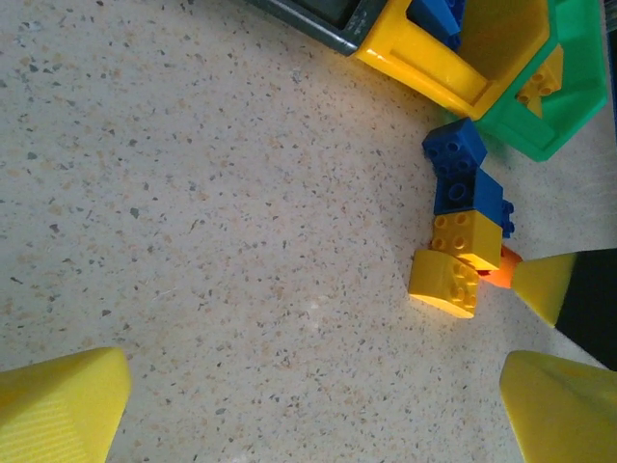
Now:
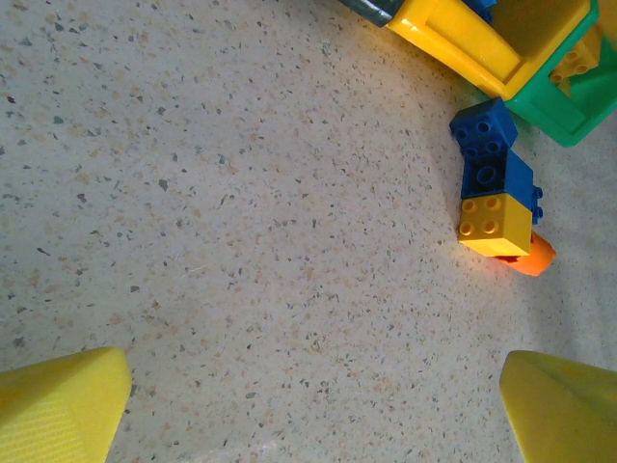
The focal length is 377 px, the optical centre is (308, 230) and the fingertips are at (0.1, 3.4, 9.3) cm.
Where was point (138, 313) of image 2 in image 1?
[109, 336]
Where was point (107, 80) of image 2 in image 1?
[80, 116]
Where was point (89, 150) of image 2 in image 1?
[61, 183]
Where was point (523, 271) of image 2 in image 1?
[496, 283]
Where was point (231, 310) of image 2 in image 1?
[202, 329]
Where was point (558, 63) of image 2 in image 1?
[524, 84]
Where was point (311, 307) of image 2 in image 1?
[282, 324]
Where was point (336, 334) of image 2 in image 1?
[307, 350]
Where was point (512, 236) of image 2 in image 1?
[481, 252]
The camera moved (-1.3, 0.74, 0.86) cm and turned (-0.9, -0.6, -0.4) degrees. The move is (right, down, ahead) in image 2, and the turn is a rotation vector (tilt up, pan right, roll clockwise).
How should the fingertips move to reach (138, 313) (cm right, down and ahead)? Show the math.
Match in image 1: (109, 336)
Lens distortion: small
With the camera's turn undone = (109, 336) rotated by (0.9, 0.6, 0.4) degrees = (114, 328)
Parallax in x = 114 - 138 = -24 px
Pixels from centre = 114 - 308 = -194 px
Depth = (focal length * move right - pixels from centre * move ahead) / parallax = (377 * (-1.3) - (-194) * 0.86) / (-24) = (-490.1 - (-166.84)) / (-24) = -323.26 / (-24) = 13.5 cm
Right of the camera = (x - centre x) * depth / focal length = (138 - 308) * 13.5 / 377 = -6.1 cm
Down from the camera = (y - centre y) * depth / focal length = (313 - 230) * 13.5 / 377 = 3.0 cm
Offset = (right, down, depth) - fingertips = (-6.1, 3.0, 13.5) - (0.1, 3.4, 9.3) = (-6.2, -0.4, 4.2) cm
Is that point where the fingertips would close? no
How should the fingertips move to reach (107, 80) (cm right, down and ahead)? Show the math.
Match in image 1: (80, 116)
Lens distortion: small
With the camera's turn undone = (80, 116) rotated by (0.9, 0.6, 0.4) degrees = (85, 109)
Parallax in y = 109 - 80 = 29 px
Pixels from centre = 109 - 230 = -121 px
Depth = (focal length * move down - pixels from centre * move ahead) / parallax = (377 * 0.74 - (-121) * 0.86) / 29 = (278.98 - (-104.06)) / 29 = 383.04 / 29 = 13.2 cm
Right of the camera = (x - centre x) * depth / focal length = (107 - 308) * 13.2 / 377 = -7.0 cm
Down from the camera = (y - centre y) * depth / focal length = (80 - 230) * 13.2 / 377 = -5.3 cm
Offset = (right, down, depth) - fingertips = (-7.0, -5.3, 13.2) - (0.1, 3.4, 9.3) = (-7.1, -8.7, 3.9) cm
Is that point where the fingertips would close? no
